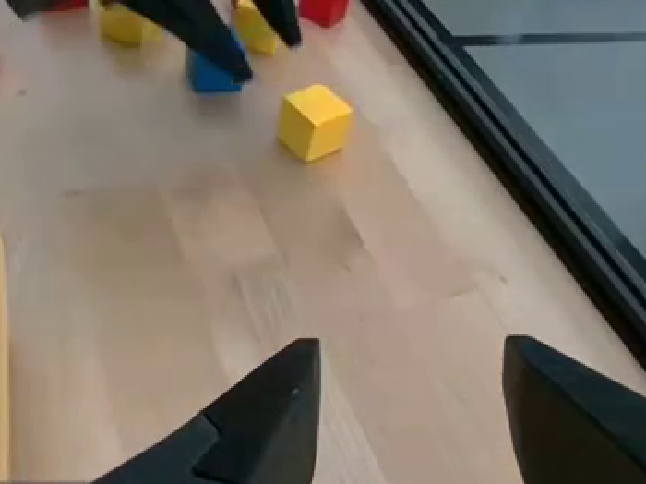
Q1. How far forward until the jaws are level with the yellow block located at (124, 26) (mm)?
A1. 314 millimetres

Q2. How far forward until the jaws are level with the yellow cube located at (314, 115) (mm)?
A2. 249 millimetres

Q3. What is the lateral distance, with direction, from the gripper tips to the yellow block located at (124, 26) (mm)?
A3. Left: 158 millimetres

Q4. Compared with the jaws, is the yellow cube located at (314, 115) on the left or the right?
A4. Left

